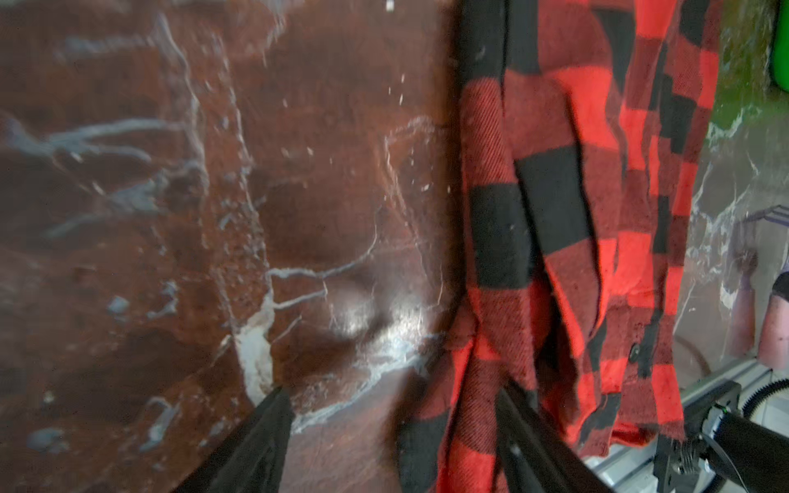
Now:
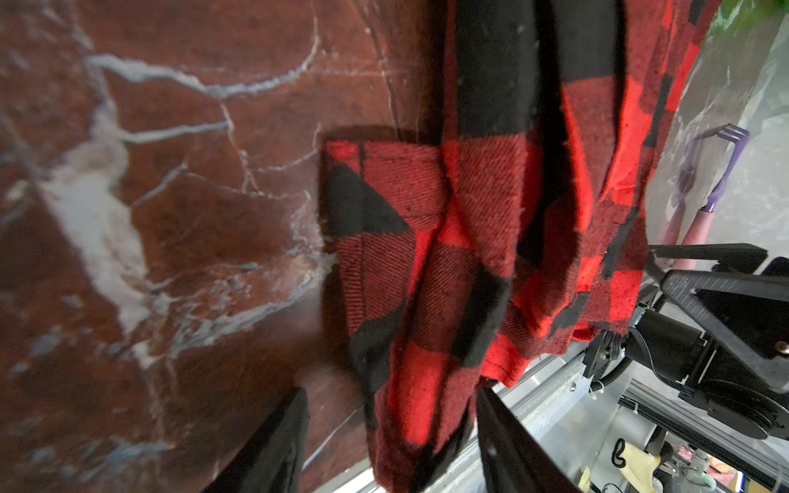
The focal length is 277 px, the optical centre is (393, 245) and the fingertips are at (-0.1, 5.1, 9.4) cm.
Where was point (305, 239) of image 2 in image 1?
[364, 355]
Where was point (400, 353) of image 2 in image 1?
[447, 454]
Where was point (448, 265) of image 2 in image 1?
[486, 376]
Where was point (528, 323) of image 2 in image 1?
[558, 429]
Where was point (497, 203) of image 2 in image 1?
[512, 334]
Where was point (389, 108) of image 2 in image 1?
[421, 263]
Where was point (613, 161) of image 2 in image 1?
[600, 296]
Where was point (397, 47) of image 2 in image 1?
[424, 228]
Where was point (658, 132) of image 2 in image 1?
[668, 239]
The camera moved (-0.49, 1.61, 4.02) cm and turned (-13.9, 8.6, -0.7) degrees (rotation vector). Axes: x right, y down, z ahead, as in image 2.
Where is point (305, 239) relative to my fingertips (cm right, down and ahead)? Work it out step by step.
In image 1: (364, 355)
Lens distortion: small, but non-square pixels can throw off triangulation
Depth by eye: about 8.2 cm
Right of the camera = (x - centre x) * depth / focal length = (305 - 393) * 8.2 / 277 = -2.6 cm
Down from the camera = (y - centre y) * depth / focal length = (239 - 245) * 8.2 / 277 = -0.2 cm
Offset = (right, down, depth) - fingertips = (-2.6, -0.2, 8.2) - (-0.1, 5.1, 9.4) = (-2.5, -5.3, -1.2) cm
Between the fingers? no
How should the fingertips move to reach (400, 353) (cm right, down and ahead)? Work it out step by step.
In image 1: (447, 454)
Lens distortion: small
Corrected for the turn = (447, 454) rotated by (13.9, -8.6, 0.7) degrees = (399, 361)
Shift in y = 361 - 353 = 8 px, too small to triangulate
Depth by eye: about 10.1 cm
Right of the camera: about 0.3 cm
Down from the camera: about 3.7 cm
Offset = (right, down, depth) - fingertips = (0.3, 3.7, 10.1) - (-0.1, 5.1, 9.4) = (0.4, -1.4, 0.7) cm
Between the fingers? maybe
